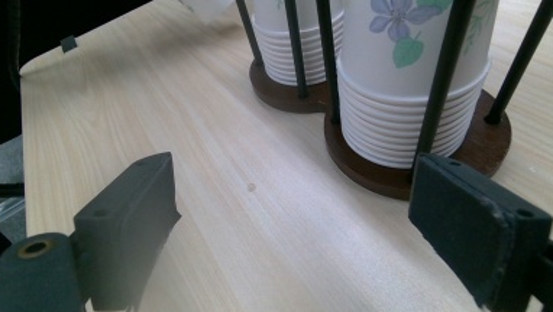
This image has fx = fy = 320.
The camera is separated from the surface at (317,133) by 0.23 m.
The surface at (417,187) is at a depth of 0.10 m.
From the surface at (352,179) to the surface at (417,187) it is 0.10 m.
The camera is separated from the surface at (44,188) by 0.25 m.
